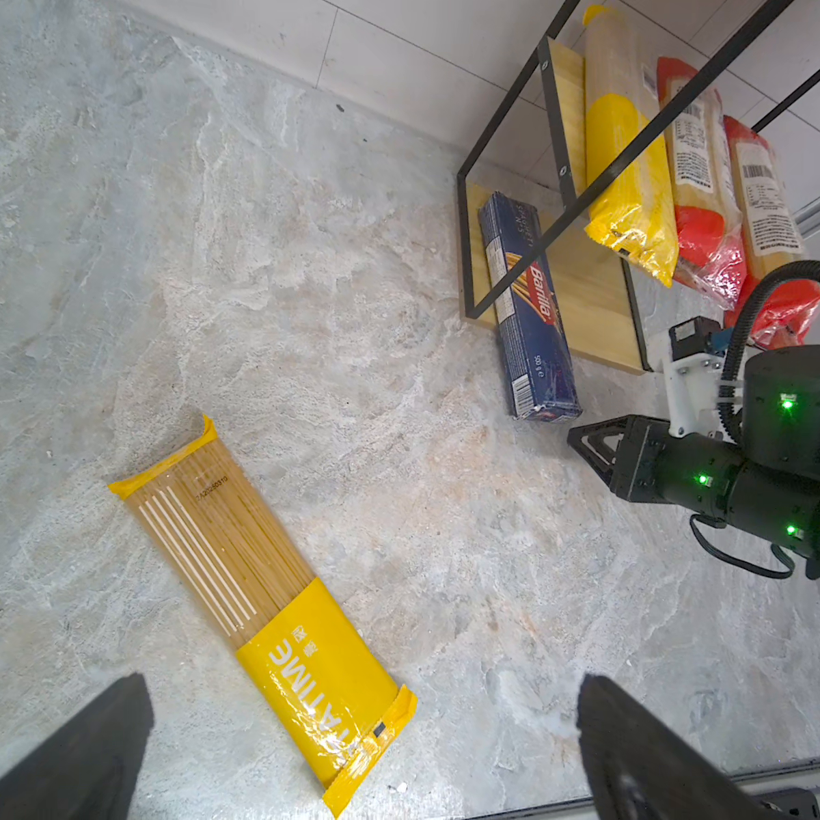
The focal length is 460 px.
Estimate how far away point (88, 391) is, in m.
0.355
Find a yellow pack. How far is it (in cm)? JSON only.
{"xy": [337, 702], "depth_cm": 33.4}
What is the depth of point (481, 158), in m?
0.669
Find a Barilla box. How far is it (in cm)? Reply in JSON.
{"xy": [538, 360], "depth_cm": 49.8}
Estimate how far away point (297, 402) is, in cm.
42.2
